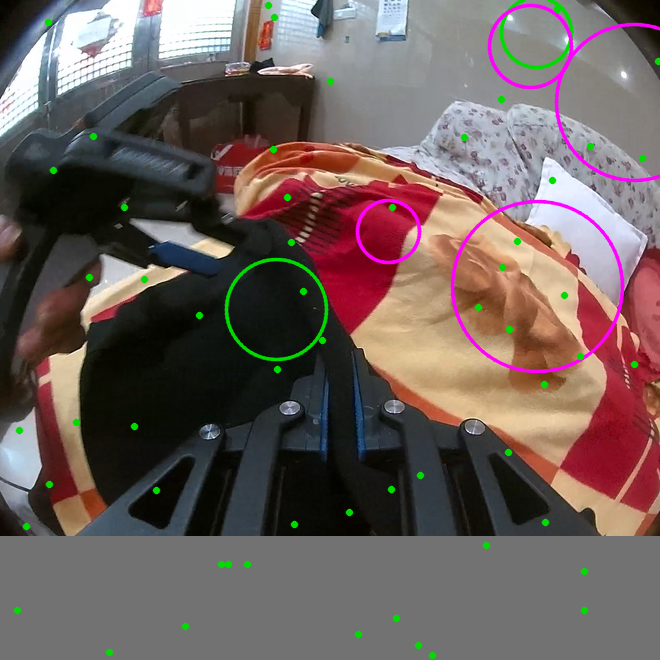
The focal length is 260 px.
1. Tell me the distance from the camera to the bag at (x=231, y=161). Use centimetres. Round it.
Approx. 144 centimeters
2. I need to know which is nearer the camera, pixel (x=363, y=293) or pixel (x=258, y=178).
Pixel (x=363, y=293)
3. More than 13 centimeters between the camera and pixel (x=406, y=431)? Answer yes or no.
No
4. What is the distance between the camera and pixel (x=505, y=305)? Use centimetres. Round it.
Approx. 18 centimeters
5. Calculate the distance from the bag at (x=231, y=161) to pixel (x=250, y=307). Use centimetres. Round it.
Approx. 153 centimeters
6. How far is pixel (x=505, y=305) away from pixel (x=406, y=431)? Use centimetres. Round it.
Approx. 18 centimeters
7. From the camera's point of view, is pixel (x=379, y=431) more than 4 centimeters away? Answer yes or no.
Yes
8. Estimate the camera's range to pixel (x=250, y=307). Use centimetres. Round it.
Approx. 21 centimeters
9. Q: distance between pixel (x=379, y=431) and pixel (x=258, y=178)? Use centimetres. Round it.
Approx. 50 centimeters
